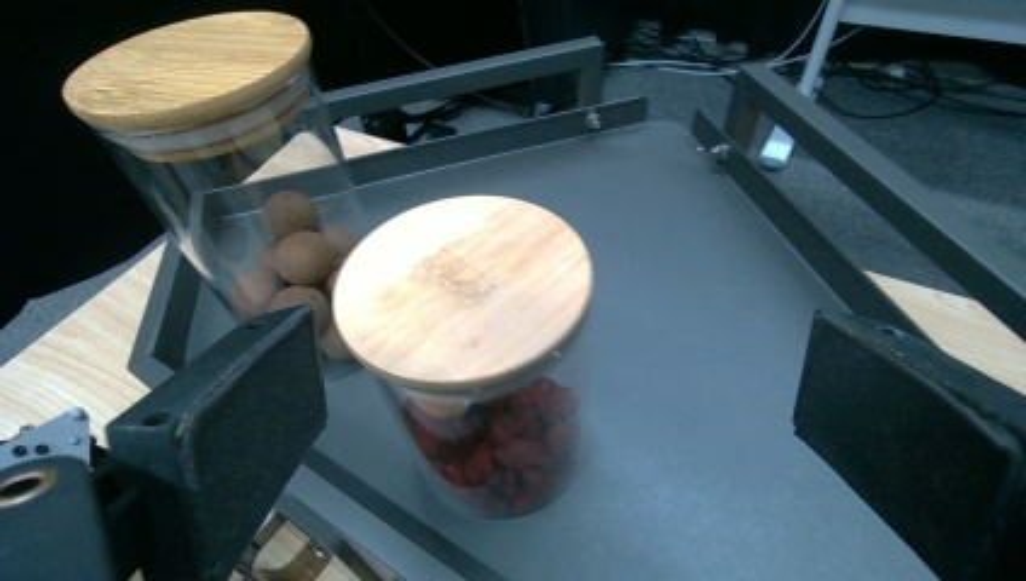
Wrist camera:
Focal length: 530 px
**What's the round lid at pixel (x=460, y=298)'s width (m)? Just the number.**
0.065

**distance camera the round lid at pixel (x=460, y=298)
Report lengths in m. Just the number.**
0.131

